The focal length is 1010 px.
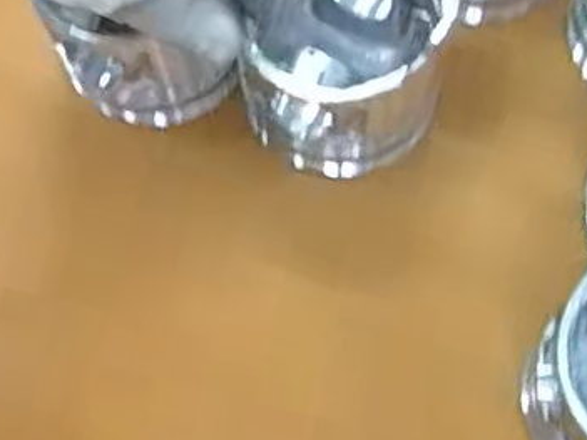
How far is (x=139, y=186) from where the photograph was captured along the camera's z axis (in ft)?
1.519

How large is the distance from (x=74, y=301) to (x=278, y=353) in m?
0.094

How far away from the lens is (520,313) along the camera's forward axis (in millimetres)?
428

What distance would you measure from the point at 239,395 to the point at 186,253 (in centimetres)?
6.9

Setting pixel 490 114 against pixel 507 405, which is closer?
pixel 507 405

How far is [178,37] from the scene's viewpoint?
0.377m

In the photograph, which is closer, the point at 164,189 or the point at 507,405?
the point at 507,405

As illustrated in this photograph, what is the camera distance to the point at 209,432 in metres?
0.423

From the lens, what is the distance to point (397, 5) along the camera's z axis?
434mm

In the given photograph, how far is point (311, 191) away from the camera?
1.486ft

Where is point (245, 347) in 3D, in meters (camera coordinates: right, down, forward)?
(-0.021, 0.055, 0.436)

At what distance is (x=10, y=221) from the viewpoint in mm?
463

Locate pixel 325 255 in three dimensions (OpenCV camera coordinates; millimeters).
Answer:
(14, 16, 443)

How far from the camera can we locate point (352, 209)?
448mm

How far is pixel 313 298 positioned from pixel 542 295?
0.099 m

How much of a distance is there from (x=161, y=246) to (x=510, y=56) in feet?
0.608

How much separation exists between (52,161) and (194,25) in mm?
129

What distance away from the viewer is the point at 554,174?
1.483 ft

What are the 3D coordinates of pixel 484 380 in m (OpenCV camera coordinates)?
(0.080, 0.067, 0.418)

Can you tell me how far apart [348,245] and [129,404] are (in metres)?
0.116
